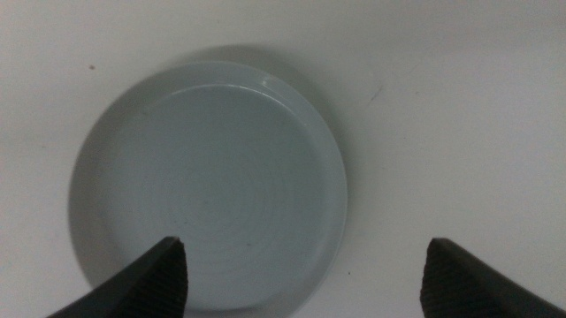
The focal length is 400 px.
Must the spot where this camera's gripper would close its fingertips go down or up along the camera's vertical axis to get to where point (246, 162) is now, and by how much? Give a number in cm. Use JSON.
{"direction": "up", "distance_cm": 3.1}

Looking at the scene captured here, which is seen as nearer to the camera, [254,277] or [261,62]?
[254,277]

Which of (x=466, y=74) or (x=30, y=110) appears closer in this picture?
(x=466, y=74)

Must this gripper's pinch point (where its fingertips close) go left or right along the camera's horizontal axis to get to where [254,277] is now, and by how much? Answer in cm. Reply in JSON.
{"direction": "left", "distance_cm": 2.2}

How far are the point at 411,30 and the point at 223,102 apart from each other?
139mm

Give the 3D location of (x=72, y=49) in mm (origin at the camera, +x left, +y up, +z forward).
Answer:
(153, 84, 299)

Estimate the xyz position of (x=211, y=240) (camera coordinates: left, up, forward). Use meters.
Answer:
(0.044, -0.053, 0.266)

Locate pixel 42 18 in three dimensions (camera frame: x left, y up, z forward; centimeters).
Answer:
(18.0, 10.9, 30.7)

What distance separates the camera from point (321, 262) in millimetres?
253

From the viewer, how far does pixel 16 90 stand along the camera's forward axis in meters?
0.297

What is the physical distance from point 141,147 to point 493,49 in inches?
9.73

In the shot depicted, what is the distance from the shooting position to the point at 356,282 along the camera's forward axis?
253 millimetres

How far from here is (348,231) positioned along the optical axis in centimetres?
25.8

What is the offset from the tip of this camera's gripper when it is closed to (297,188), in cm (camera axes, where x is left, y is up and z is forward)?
(-0.6, 1.4, 14.5)

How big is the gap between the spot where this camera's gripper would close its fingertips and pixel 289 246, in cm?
14.2

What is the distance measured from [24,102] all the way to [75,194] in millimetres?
85

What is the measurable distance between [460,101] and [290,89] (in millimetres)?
112

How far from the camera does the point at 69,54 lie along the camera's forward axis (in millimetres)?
298

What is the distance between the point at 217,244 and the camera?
265 millimetres

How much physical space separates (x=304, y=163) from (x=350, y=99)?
5.4 cm

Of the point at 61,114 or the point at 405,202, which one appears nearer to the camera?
the point at 405,202

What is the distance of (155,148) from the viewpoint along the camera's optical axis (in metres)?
0.277

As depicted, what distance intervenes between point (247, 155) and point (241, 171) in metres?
0.011

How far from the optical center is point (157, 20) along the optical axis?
0.296m

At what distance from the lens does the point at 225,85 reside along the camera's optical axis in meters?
0.278
